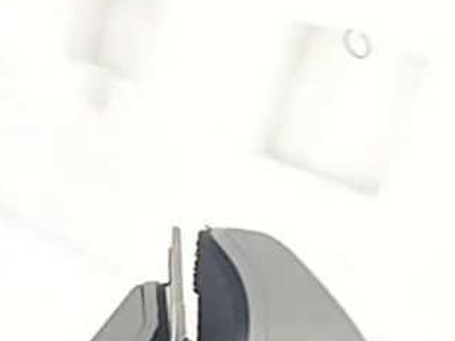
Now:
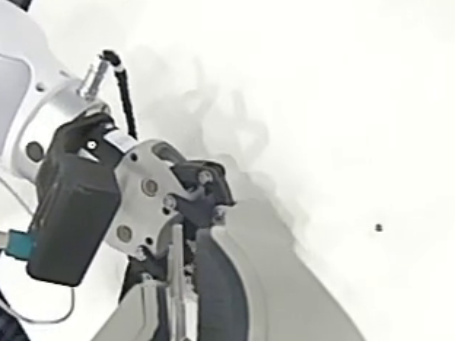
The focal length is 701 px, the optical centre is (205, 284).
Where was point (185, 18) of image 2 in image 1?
out of view
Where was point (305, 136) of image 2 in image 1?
out of view
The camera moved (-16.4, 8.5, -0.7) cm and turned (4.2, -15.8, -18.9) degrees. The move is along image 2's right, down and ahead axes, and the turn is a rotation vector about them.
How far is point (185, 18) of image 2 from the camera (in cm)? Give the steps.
In image 1: out of view, so can't triangulate
Depth ~ 55.6 cm
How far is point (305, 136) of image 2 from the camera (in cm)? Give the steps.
In image 1: out of view, so can't triangulate
Depth ~ 46.8 cm
